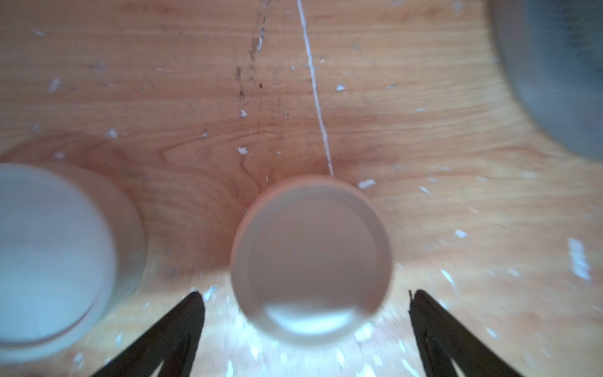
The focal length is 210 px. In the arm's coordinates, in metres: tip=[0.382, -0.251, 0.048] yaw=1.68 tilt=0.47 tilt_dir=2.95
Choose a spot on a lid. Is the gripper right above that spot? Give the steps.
Lid: pixel (57, 255)
Where the gripper would land: (298, 274)
Error right in the picture ≈ -0.109 m
Error up in the picture ≈ 0.020 m
Picture right, in the arm's axes = (cos(yaw), sin(yaw)) = (cos(1.68), sin(1.68)) = (-0.109, 0.994)
Picture up, in the arm's axes = (-sin(yaw), cos(yaw)) = (-0.994, -0.109)
Move = error right × picture right + error up × picture up = -0.109 × (-0.109, 0.994) + 0.020 × (-0.994, -0.109) = (-0.008, -0.111) m
Goal = tip + move = (0.382, -0.251) + (-0.008, -0.111) = (0.374, -0.362) m
Distance to move = √((-0.008)² + (-0.111)²) = 0.111 m
Lined up (within 0.02 m)? 0.111 ≥ 0.02, so no
